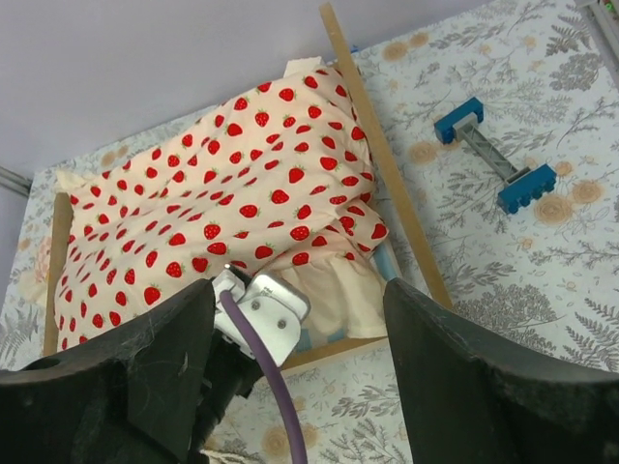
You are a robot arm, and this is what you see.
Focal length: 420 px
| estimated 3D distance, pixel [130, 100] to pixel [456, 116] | 58.4 centimetres |
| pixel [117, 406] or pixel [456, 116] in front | pixel [117, 406] |
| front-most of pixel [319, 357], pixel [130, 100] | pixel [319, 357] |
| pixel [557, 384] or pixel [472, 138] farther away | pixel [472, 138] |
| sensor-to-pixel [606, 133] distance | 50.8 centimetres |
